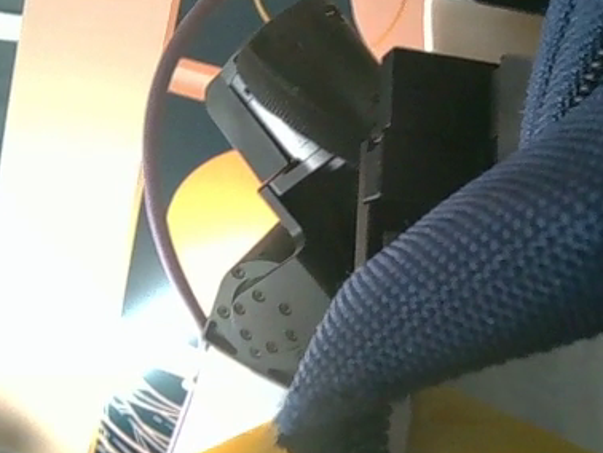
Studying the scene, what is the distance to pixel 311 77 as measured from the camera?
0.816ft

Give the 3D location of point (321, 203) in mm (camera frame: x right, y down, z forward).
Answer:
(9, -11, 285)

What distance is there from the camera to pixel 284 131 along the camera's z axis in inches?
10.15

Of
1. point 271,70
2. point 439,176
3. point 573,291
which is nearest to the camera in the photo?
point 573,291

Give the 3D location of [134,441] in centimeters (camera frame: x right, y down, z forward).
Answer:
(-21.6, 28.0, 87.1)

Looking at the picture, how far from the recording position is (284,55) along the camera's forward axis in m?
0.248

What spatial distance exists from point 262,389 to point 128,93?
1.720 ft

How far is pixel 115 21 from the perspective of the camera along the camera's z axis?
0.733 metres

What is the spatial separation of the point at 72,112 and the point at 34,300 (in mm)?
258

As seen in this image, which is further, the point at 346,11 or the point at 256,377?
the point at 346,11

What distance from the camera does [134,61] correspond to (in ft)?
2.409

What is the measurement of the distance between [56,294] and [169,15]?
0.384 metres

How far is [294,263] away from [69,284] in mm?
636

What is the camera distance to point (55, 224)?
2.682 ft

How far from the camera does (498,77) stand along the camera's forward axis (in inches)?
6.43

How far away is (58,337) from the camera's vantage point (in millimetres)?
865

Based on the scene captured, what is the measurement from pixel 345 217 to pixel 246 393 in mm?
102

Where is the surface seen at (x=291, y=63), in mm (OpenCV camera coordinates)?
(-4, -65, 248)

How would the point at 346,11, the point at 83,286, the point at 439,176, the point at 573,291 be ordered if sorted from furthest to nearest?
the point at 83,286 > the point at 346,11 > the point at 439,176 > the point at 573,291

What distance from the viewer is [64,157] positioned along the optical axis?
2.589 feet

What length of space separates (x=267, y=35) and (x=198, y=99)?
463 millimetres

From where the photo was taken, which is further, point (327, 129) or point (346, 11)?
point (346, 11)
